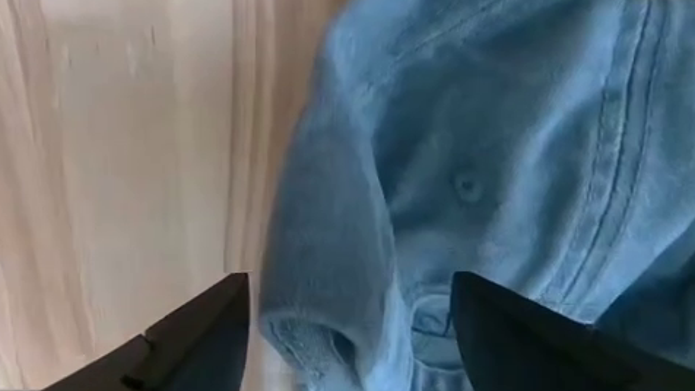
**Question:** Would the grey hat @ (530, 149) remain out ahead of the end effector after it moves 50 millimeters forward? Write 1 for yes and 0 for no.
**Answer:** 0

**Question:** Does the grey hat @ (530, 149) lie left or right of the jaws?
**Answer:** Right for the grey hat @ (530, 149).

